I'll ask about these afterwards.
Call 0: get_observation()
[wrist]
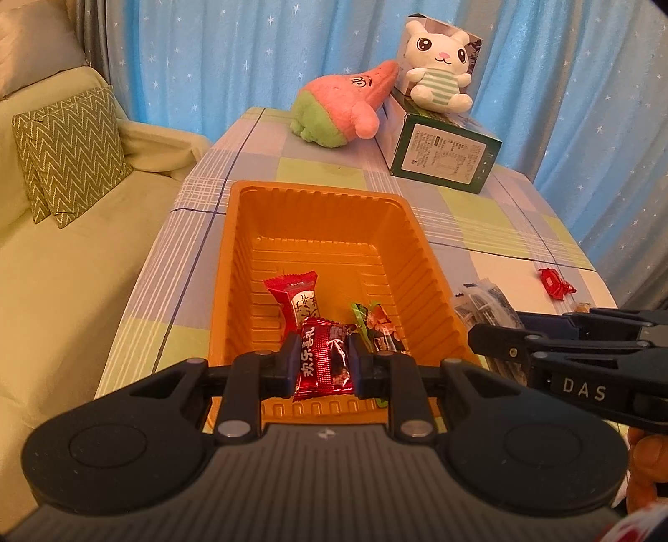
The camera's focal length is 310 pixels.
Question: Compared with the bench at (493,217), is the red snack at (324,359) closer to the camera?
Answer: Yep.

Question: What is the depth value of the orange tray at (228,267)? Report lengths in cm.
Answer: The orange tray at (228,267) sits about 25.1 centimeters away.

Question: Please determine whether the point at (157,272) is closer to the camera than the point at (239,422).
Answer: Nope.

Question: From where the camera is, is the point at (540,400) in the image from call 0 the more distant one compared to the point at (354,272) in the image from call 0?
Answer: Nope.

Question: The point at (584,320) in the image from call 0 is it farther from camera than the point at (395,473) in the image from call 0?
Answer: Yep.

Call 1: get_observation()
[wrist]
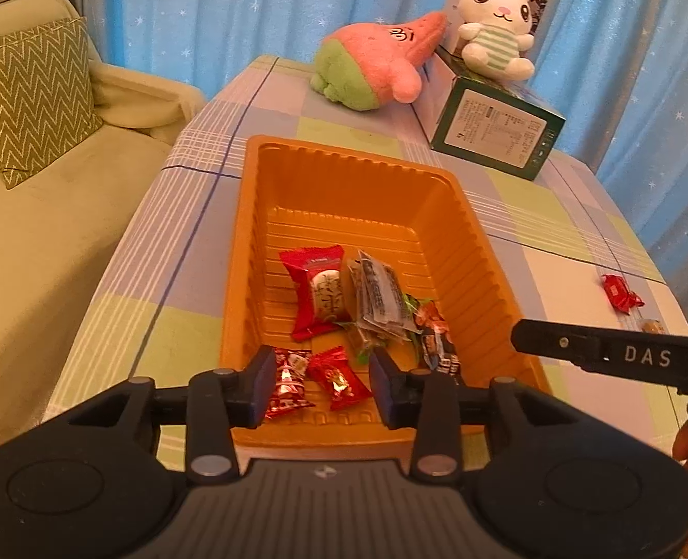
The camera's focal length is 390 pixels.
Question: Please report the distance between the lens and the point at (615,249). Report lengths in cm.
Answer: Its depth is about 53.1 centimeters.

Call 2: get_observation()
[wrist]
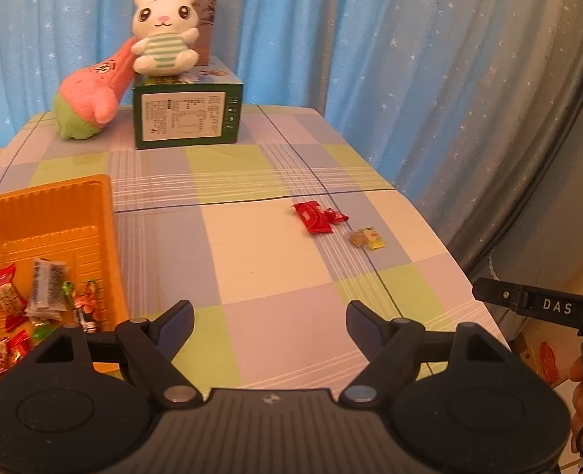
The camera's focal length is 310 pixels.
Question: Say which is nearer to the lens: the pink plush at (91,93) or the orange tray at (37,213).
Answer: The orange tray sits closer.

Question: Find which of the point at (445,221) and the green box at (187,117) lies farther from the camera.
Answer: The farther one is the point at (445,221).

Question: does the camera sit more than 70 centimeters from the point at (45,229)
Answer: Nope.

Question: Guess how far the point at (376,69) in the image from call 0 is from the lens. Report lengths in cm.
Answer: I'd say 54.4 centimeters.

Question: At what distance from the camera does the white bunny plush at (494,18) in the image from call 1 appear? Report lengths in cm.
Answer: Roughly 43.3 centimeters.

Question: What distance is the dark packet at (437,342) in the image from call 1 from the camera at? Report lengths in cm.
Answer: Looks like 28.6 centimeters.

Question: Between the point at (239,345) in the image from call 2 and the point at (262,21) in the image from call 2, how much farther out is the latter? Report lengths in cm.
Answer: The point at (262,21) in the image from call 2 sits 39.6 centimeters further back.

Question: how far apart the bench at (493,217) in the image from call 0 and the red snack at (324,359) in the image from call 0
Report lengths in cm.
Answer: About 51.3 centimeters.

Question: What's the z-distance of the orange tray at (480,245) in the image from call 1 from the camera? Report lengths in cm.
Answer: Around 31.9 centimeters.

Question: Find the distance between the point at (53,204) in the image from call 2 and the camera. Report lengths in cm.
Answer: 31.5 centimeters, roughly.

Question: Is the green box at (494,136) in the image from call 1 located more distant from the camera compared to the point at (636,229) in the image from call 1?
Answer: Nope.

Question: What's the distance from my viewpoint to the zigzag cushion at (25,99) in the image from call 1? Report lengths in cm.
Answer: Roughly 62.2 centimeters from the viewpoint.

